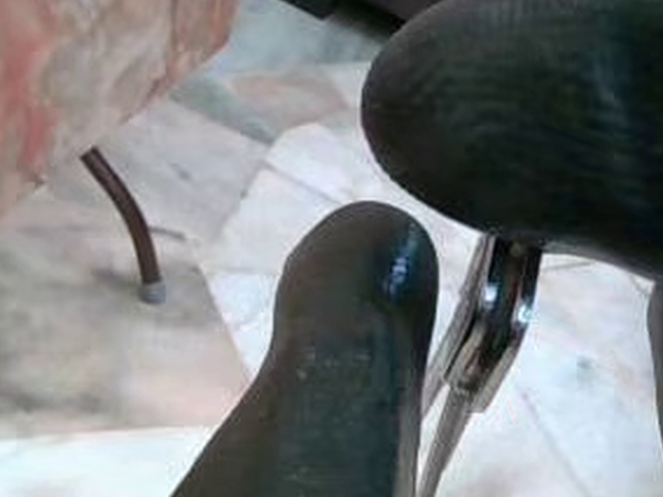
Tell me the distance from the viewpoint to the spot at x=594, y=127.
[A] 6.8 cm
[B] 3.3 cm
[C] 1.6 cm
[A] 6.8 cm
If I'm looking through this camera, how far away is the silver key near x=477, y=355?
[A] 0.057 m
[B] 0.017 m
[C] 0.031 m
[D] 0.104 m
[D] 0.104 m
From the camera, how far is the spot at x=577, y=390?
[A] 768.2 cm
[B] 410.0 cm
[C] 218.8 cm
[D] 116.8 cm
[D] 116.8 cm
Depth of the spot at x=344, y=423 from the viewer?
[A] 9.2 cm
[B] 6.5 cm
[B] 6.5 cm
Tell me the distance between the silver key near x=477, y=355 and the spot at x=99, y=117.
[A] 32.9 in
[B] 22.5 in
[A] 32.9 in
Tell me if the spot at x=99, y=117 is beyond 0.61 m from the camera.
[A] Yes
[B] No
[A] Yes
